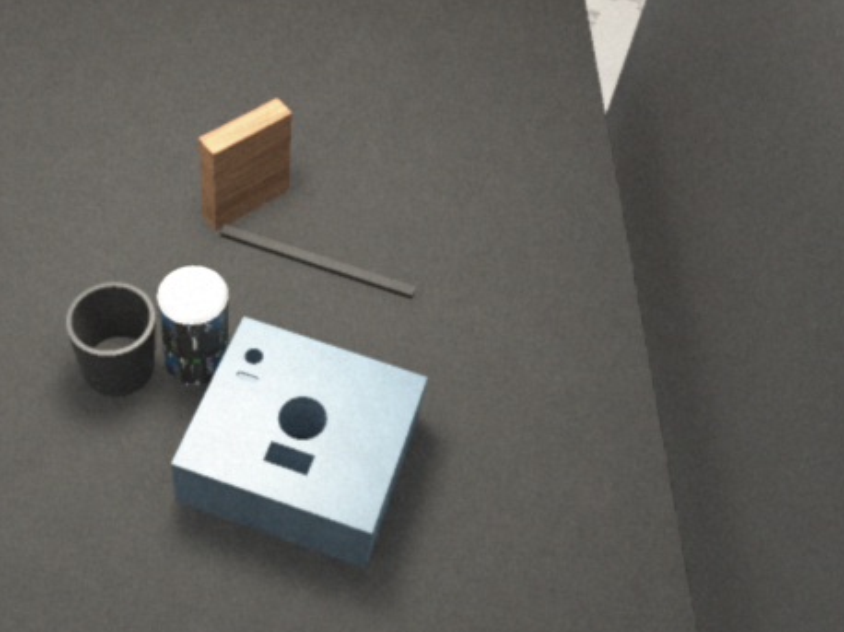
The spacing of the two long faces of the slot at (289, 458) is 2.2 cm.
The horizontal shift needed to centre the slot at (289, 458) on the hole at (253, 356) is 11.3 cm.
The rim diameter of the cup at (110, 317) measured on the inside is 7.5 cm.
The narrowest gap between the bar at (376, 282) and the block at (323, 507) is 13.4 cm.
